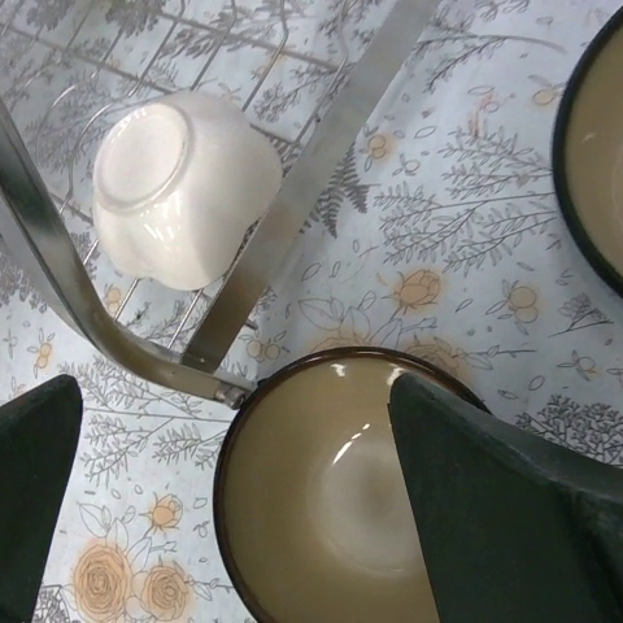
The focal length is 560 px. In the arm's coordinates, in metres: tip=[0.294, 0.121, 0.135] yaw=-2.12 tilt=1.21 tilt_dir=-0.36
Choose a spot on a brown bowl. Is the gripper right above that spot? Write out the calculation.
Brown bowl: pixel (314, 525)
Where the gripper would land: (359, 426)
Offset right in the image ~ -0.021 m
Offset up in the image ~ -0.041 m
Image right, in the arm's axes = (cos(yaw), sin(yaw)) = (cos(-2.12), sin(-2.12)) = (-0.522, -0.853)
Image up, in the arm's axes = (-sin(yaw), cos(yaw)) = (0.853, -0.522)
Move = offset right * image right + offset up * image up = -0.021 * (-0.522, -0.853) + (-0.041) * (0.853, -0.522) = (-0.024, 0.039) m
New position = tip + move = (0.294, 0.121) + (-0.024, 0.039) = (0.270, 0.160) m
Distance to move = sqrt((-0.024)**2 + 0.039**2) = 0.046 m
Lined up (within 0.02 m)? 0.046 >= 0.02, so no
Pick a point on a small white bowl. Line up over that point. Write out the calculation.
Small white bowl: pixel (188, 168)
Where the gripper would land: (359, 426)
Offset right in the image ~ -0.044 m
Offset up in the image ~ 0.102 m
Image right, in the arm's axes = (cos(yaw), sin(yaw)) = (cos(-2.12), sin(-2.12)) = (-0.522, -0.853)
Image up, in the arm's axes = (-sin(yaw), cos(yaw)) = (0.853, -0.522)
Move = offset right * image right + offset up * image up = -0.044 * (-0.522, -0.853) + 0.102 * (0.853, -0.522) = (0.110, -0.016) m
New position = tip + move = (0.294, 0.121) + (0.110, -0.016) = (0.404, 0.105) m
Distance to move = sqrt(0.110**2 + (-0.016)**2) = 0.111 m
Lined up before moving (within 0.02 m)? 0.111 >= 0.02, so no
